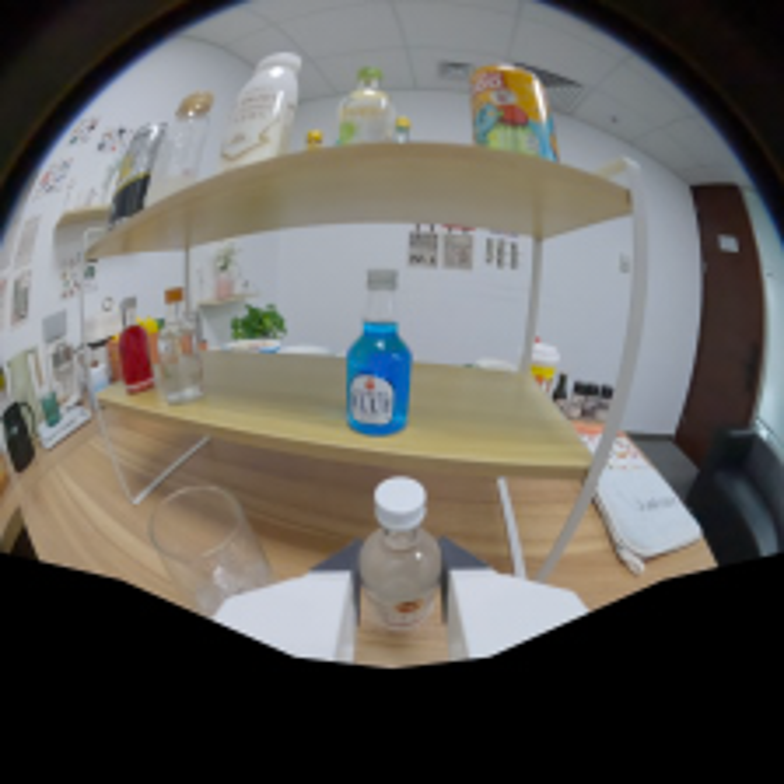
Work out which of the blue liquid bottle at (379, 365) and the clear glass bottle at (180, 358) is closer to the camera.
the blue liquid bottle

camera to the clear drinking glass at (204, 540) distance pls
165 mm

